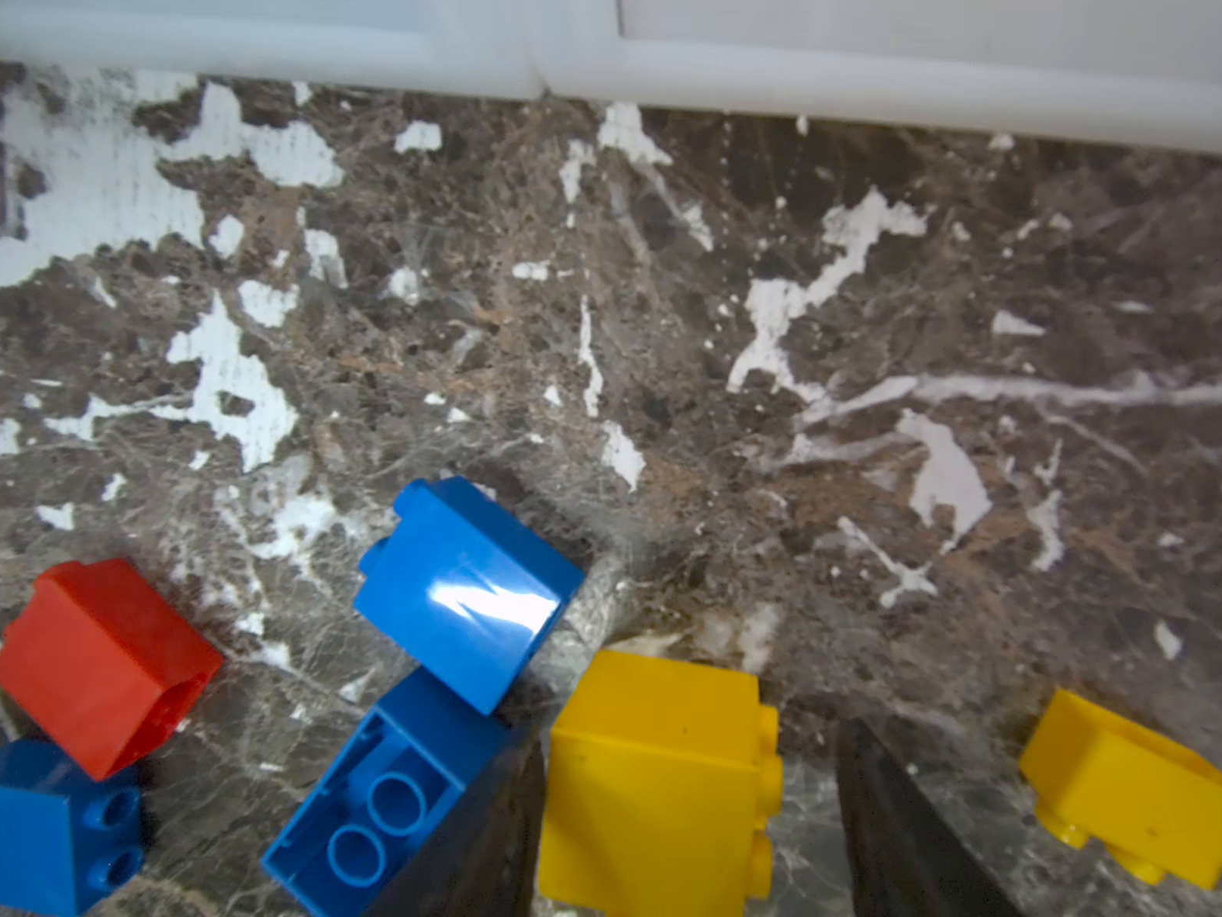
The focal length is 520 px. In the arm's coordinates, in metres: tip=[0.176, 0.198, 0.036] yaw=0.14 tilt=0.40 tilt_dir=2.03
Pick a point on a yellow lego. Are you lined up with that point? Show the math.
Yellow lego: at (654, 783)
Going straight down, the gripper lands at: (682, 750)
Offset right in the picture ≈ -0.005 m
Offset up in the picture ≈ -0.003 m
Picture right, in the arm's axes = (cos(yaw), sin(yaw)) = (cos(0.14), sin(0.14)) = (0.990, 0.140)
Picture up, in the arm's axes = (-sin(yaw), cos(yaw)) = (-0.140, 0.990)
Move = offset right × picture right + offset up × picture up = -0.005 × (0.990, 0.140) + (-0.003) × (-0.140, 0.990) = (-0.005, -0.004) m
Target = tip + move = (0.176, 0.198) + (-0.005, -0.004) = (0.171, 0.194) m
Length of the move = √((-0.005)² + (-0.004)²) = 0.006 m
Lined up (within 0.02 m)? 0.006 < 0.02, so yes
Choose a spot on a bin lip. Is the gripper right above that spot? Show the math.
Bin lip: at (913, 73)
Going straight down, the gripper lands at: (682, 750)
Offset right in the picture ≈ 0.036 m
Offset up in the picture ≈ 0.103 m
Picture right, in the arm's axes = (cos(yaw), sin(yaw)) = (cos(0.14), sin(0.14)) = (0.990, 0.140)
Picture up, in the arm's axes = (-sin(yaw), cos(yaw)) = (-0.140, 0.990)
Move = offset right × picture right + offset up × picture up = 0.036 × (0.990, 0.140) + 0.103 × (-0.140, 0.990) = (0.021, 0.107) m
Target = tip + move = (0.176, 0.198) + (0.021, 0.107) = (0.197, 0.305) m
Length of the move = √(0.021² + 0.107²) = 0.109 m
Lined up (within 0.02 m)? 0.109 ≥ 0.02, so no
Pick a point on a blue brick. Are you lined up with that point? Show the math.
Blue brick: at (471, 600)
Going straight down, the gripper lands at: (682, 750)
Offset right in the picture ≈ -0.047 m
Offset up in the picture ≈ 0.020 m
Picture right, in the arm's axes = (cos(yaw), sin(yaw)) = (cos(0.14), sin(0.14)) = (0.990, 0.140)
Picture up, in the arm's axes = (-sin(yaw), cos(yaw)) = (-0.140, 0.990)
Move = offset right × picture right + offset up × picture up = -0.047 × (0.990, 0.140) + 0.020 × (-0.140, 0.990) = (-0.049, 0.013) m
Target = tip + move = (0.176, 0.198) + (-0.049, 0.013) = (0.127, 0.211) m
Length of the move = √((-0.049)² + 0.013²) = 0.051 m
Lined up (within 0.02 m)? 0.051 ≥ 0.02, so no
